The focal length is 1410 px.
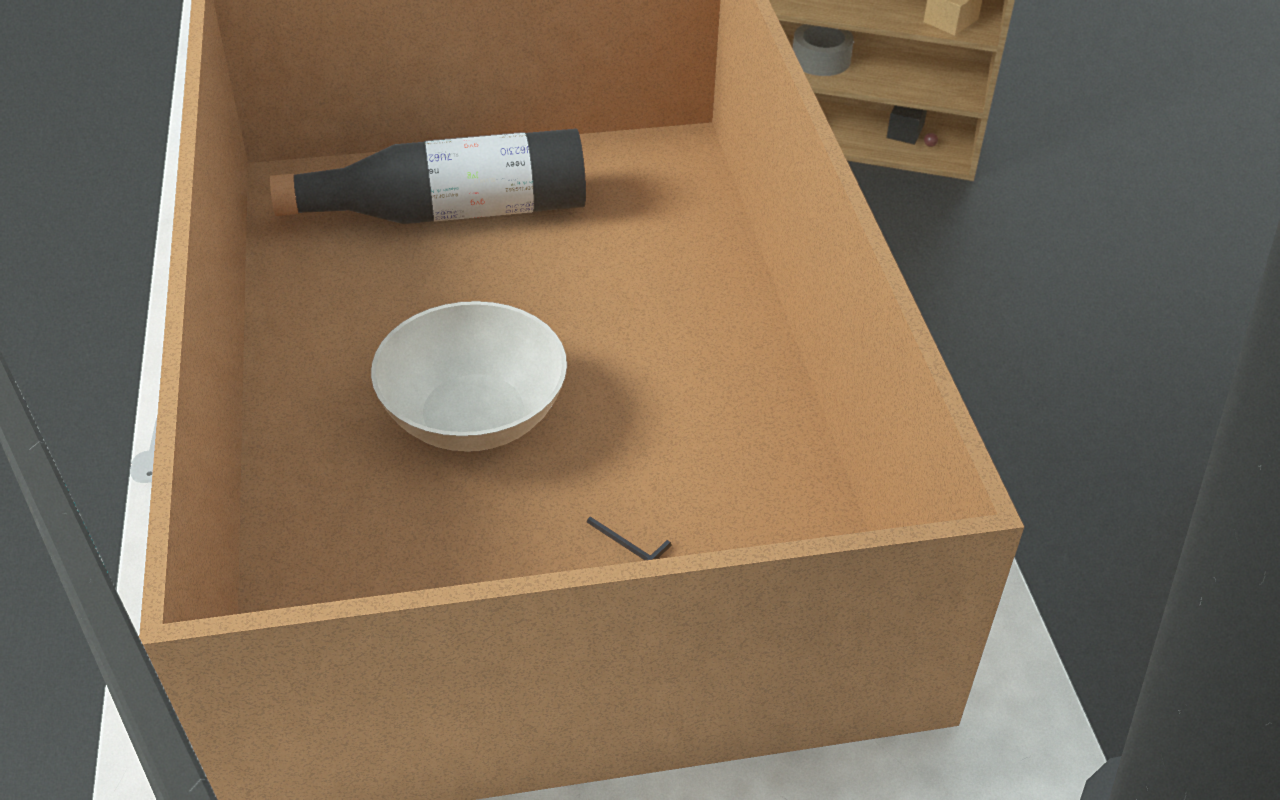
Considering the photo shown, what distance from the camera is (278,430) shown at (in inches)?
36.42

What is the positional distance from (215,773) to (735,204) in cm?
60.8

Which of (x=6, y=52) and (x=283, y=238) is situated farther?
(x=6, y=52)

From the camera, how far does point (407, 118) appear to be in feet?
3.711

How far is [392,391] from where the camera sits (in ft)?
3.014

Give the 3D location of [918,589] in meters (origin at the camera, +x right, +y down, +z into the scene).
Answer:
(0.134, 0.091, 0.680)

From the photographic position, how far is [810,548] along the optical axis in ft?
2.128

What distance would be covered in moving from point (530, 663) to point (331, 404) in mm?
340

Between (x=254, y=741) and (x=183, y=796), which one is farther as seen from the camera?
(x=254, y=741)

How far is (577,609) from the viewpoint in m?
0.643

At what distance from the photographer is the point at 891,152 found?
102.26 inches

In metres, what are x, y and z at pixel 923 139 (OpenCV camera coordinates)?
(0.527, -0.484, 2.629)

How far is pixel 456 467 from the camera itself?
905 millimetres

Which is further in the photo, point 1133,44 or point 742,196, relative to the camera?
point 1133,44

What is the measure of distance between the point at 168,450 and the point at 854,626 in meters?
0.344

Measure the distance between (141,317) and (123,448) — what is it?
288 mm

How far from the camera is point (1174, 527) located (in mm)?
1984

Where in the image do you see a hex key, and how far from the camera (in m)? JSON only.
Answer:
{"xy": [627, 543], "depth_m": 0.858}
